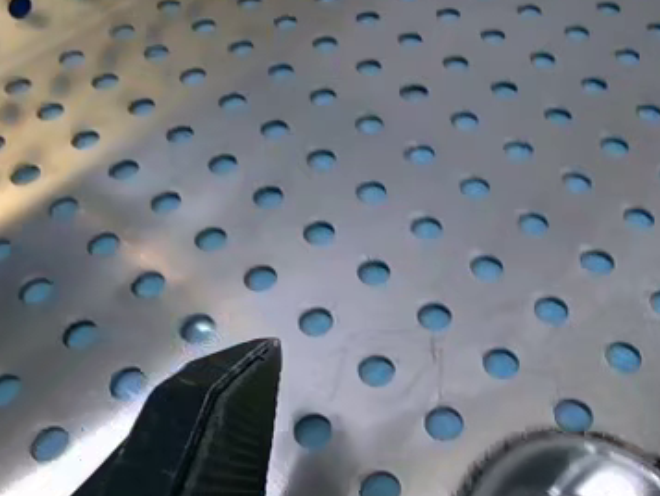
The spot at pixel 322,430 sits 0.122 metres from the camera.
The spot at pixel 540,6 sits 0.196 metres from the camera.
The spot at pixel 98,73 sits 0.191 metres from the camera.
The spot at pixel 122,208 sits 0.160 metres from the camera.
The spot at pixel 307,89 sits 0.179 metres from the camera.
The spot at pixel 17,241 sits 0.156 metres from the camera.
